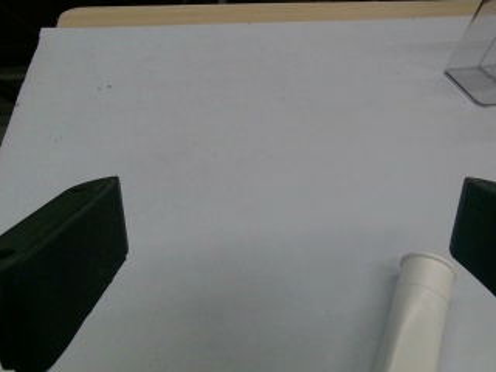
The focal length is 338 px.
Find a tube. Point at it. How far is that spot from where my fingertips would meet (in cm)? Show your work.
Where the fingertips would meet: at (296, 191), depth ≈ 11.2 cm
Tube: at (419, 315), depth ≈ 14.9 cm
Forward = object depth − fingertip depth = 14.9 − 11.2 = 3.7 cm
Right of the fingertips ≈ 5.8 cm
Down from the fingertips ≈ 5.6 cm
Total distance = √(forward² + right² + down²) = √(3.7² + 5.8² + 5.6²) = 8.9 cm
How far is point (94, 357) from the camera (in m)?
0.148
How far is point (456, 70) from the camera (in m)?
0.322
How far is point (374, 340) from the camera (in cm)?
16.3
